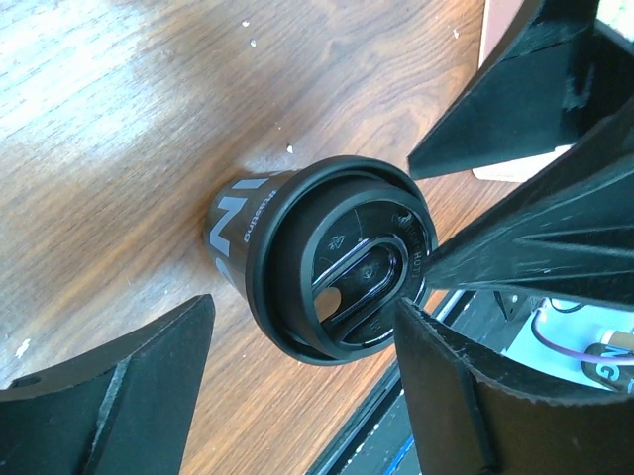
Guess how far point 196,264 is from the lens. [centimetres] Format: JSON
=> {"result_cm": 22}
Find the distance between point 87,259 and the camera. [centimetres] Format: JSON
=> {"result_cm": 19}
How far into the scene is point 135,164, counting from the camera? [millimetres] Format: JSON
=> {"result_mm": 192}
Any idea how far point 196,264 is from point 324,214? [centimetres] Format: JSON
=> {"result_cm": 12}
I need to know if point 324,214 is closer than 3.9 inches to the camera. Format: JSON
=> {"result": false}
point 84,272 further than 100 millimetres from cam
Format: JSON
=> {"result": true}
